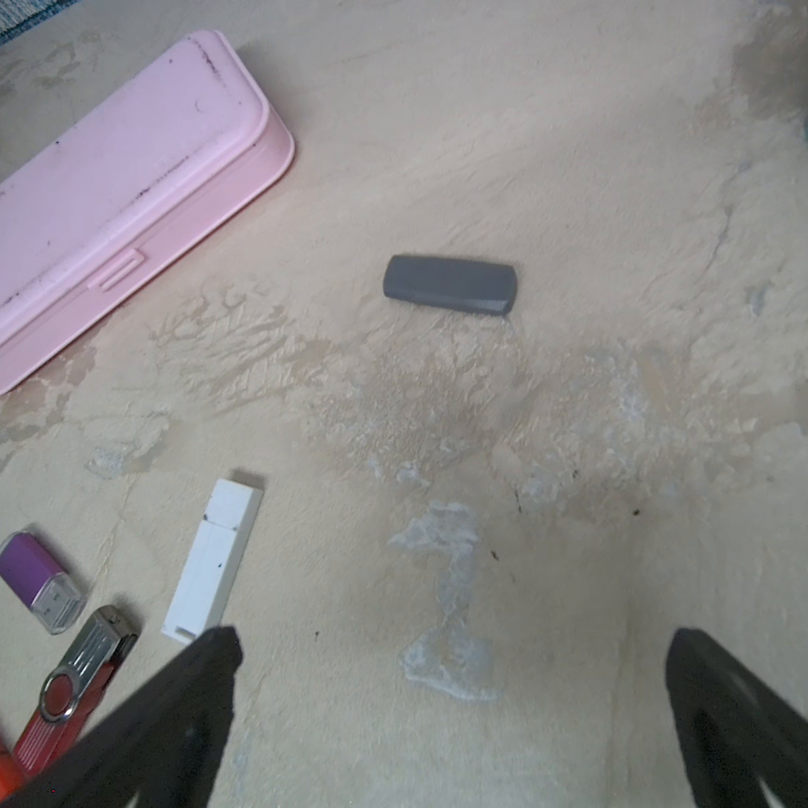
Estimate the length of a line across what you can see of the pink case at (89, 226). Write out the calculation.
Physical size: about 8.9 cm
Edge pixels: (35, 157), (138, 288)
Size in the image = sqrt((138 - 35)^2 + (288 - 157)^2) = 167 px
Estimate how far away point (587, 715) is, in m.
0.137
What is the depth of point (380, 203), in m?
0.212
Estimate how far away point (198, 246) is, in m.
0.233
